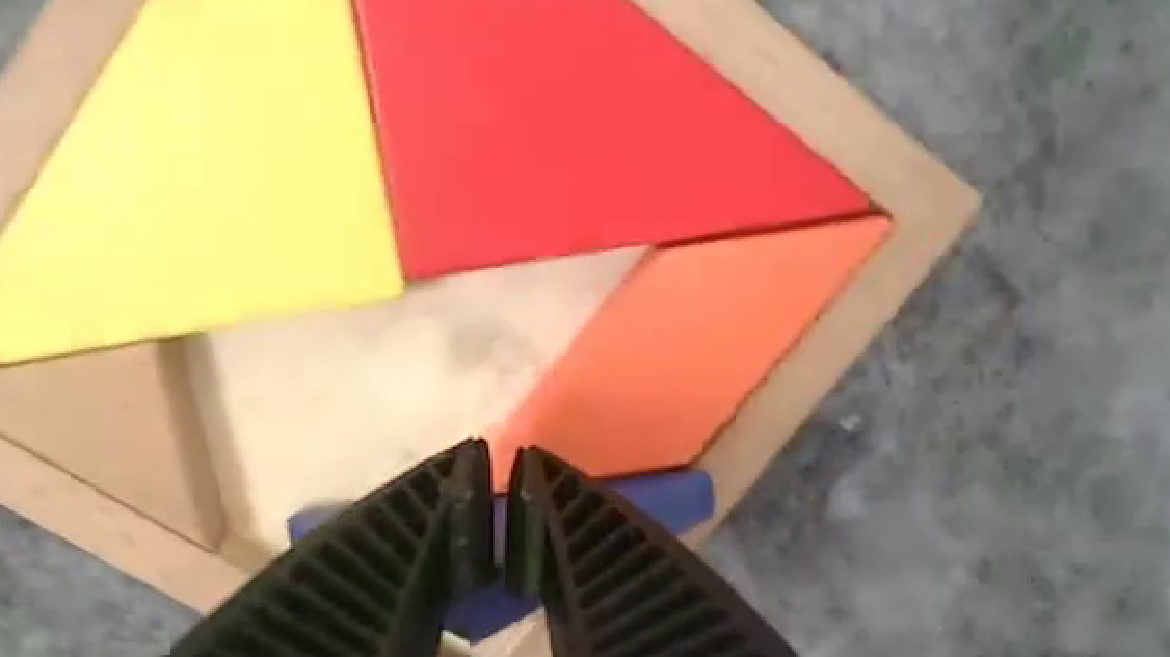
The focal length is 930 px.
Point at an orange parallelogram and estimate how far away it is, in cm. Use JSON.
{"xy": [682, 346], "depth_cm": 14.2}
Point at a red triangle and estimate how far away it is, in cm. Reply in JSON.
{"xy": [557, 73], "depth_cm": 12.8}
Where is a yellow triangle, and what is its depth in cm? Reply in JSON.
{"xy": [206, 177], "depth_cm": 12.7}
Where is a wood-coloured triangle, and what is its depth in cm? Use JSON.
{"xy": [90, 416], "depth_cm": 13.5}
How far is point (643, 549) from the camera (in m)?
0.106
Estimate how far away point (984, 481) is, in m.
0.161
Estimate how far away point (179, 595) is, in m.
0.144
